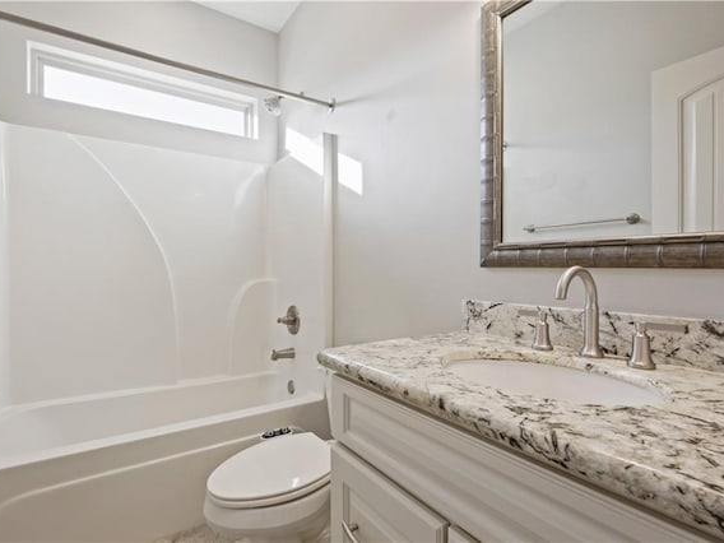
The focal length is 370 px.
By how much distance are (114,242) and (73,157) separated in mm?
498

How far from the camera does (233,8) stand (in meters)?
2.44

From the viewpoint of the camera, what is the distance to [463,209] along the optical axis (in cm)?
126

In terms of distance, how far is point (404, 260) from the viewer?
4.97 feet

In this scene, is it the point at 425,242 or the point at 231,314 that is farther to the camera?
the point at 231,314

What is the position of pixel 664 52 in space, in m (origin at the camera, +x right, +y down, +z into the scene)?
(0.68, -0.49, 0.85)

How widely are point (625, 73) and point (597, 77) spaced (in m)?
0.07

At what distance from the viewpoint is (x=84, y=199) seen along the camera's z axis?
199cm

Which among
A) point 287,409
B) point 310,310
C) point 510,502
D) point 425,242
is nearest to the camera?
point 510,502

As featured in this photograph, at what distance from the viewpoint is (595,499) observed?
0.43 metres

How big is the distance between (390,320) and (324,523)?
773mm

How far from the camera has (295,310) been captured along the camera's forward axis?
2185 millimetres

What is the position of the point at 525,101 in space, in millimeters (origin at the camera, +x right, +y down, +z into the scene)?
(483, -504, 1106)

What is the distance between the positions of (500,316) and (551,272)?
0.19 m

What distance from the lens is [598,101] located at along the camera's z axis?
0.96 m

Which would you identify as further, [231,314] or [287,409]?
[231,314]

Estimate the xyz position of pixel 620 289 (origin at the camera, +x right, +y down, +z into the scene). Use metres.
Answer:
(0.61, 0.04, 0.90)

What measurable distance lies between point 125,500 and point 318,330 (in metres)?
1.05

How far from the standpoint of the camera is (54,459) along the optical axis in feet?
4.03

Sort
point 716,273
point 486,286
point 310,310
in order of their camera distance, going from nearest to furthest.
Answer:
point 716,273 < point 486,286 < point 310,310

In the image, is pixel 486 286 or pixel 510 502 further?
pixel 486 286

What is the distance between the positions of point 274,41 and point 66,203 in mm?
1833

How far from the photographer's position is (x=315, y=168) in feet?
6.63
